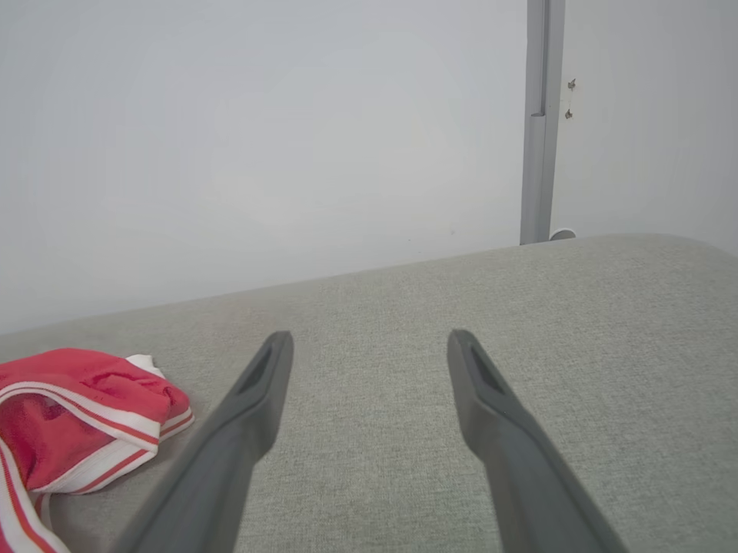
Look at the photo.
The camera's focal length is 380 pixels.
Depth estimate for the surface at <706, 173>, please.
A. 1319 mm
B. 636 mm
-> B. 636 mm
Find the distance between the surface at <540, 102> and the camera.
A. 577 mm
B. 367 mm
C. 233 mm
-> A. 577 mm
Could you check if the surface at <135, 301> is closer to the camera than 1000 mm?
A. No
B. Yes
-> B. Yes
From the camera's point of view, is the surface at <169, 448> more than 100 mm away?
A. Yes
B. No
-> A. Yes
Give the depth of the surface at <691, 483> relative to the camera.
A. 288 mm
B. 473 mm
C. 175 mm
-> C. 175 mm
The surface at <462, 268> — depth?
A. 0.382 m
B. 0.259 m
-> A. 0.382 m
